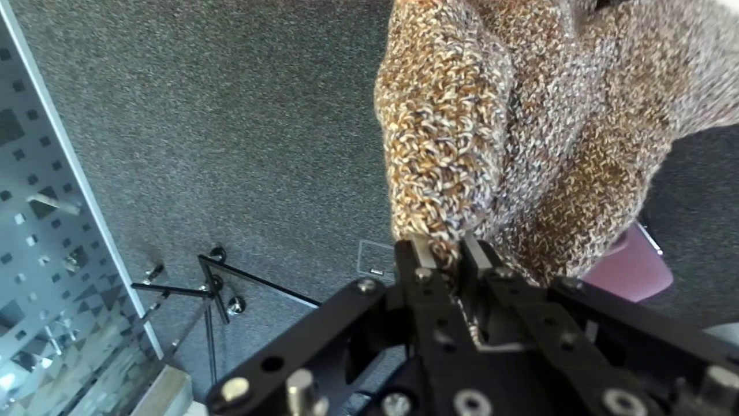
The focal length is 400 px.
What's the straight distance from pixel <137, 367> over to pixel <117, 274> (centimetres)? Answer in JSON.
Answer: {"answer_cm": 78.1}
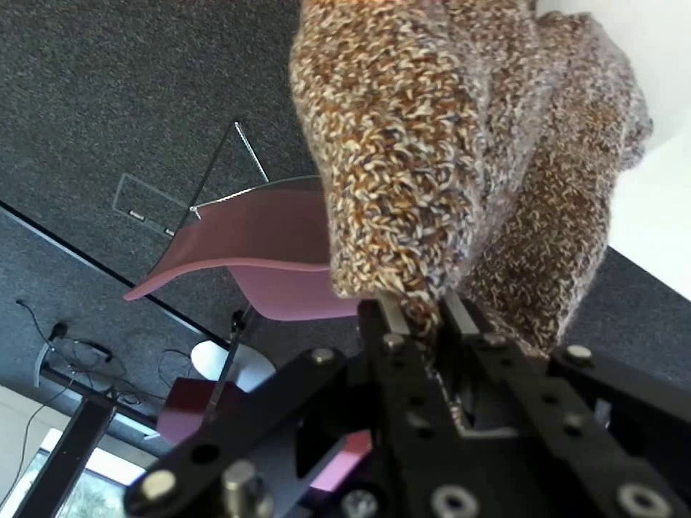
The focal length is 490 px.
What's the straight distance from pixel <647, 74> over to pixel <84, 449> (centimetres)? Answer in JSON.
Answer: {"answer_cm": 299.8}
